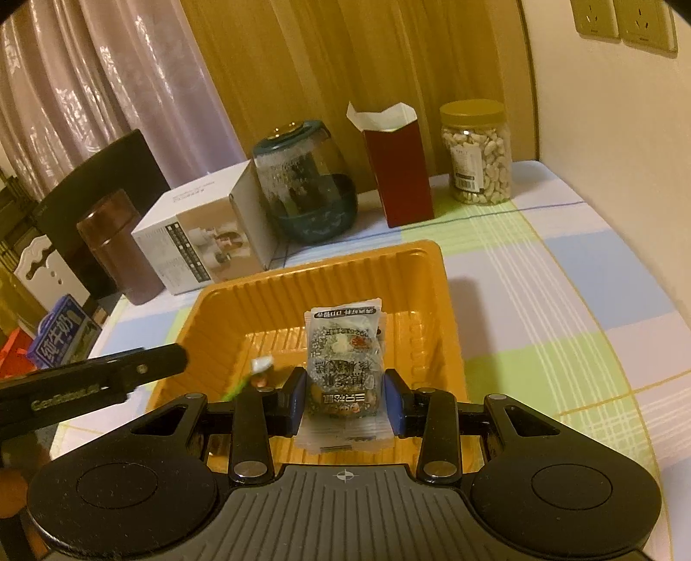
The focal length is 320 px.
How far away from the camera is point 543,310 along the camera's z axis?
270 millimetres

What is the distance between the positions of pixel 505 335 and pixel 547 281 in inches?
3.52

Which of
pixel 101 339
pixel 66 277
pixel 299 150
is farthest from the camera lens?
pixel 66 277

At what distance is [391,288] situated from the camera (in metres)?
0.311

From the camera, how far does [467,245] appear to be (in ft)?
1.207

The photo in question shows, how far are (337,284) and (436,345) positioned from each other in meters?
0.121

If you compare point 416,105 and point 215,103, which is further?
point 215,103

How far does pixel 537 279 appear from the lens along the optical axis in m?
0.298

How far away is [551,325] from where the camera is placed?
257 millimetres

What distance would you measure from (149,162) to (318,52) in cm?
66.3

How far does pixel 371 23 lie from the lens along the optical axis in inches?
13.19

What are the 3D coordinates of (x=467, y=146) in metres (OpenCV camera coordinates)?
(0.158, -0.197, 0.362)

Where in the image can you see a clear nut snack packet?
[343, 367]

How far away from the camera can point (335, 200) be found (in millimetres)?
418

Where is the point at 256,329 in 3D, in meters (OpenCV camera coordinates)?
(-0.102, 0.035, 0.366)

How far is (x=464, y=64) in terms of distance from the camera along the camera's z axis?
0.371 meters

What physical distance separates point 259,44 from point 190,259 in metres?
0.340

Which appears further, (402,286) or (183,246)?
(183,246)
